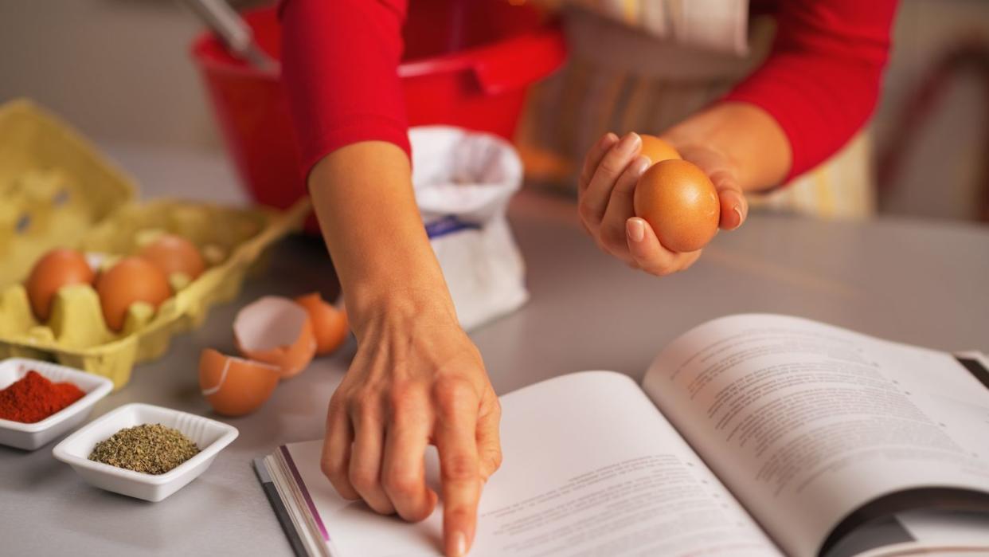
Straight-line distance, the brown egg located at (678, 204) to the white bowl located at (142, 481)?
The distance is about 32.1 cm.

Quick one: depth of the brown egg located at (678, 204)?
Approximately 74.2 cm.

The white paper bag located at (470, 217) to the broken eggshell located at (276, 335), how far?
Around 14.8 cm, point to point.

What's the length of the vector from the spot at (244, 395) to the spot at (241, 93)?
They're about 27.0 cm apart.

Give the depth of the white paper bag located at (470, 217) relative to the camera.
Roughly 89.1 cm.

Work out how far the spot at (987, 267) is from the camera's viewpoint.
I'd estimate 102.1 cm.

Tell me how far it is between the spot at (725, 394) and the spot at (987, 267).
Straight line: 37.2 cm.

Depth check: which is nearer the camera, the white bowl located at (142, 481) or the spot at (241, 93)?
I'd say the white bowl located at (142, 481).

